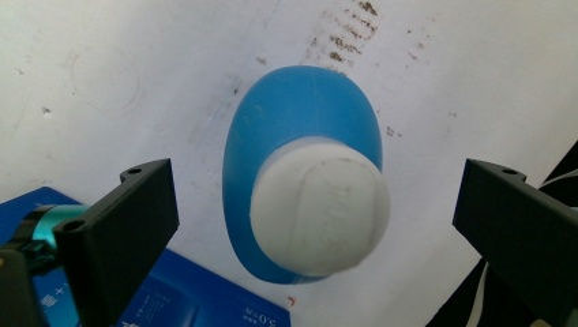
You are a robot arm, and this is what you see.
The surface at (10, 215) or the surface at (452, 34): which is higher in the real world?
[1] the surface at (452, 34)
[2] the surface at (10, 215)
2
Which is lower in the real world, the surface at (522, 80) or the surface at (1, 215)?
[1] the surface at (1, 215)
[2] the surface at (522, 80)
2
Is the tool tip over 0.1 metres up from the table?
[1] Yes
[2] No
1
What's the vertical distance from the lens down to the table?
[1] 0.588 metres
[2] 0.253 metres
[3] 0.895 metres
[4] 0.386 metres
2
